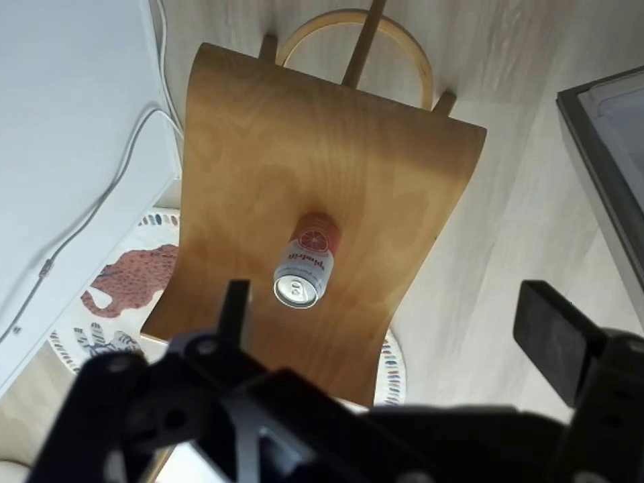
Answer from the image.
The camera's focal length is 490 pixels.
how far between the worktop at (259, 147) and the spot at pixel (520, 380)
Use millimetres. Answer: Best guess: 1401mm.
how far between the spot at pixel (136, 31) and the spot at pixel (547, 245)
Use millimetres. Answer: Best guess: 1159mm.
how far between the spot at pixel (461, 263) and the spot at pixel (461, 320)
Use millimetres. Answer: Best guess: 222mm.
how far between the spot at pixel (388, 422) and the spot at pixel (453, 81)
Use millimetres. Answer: Best guess: 1168mm.
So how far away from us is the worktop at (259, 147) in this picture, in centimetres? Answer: It's about 62cm away.
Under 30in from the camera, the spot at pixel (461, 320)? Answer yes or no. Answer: No.
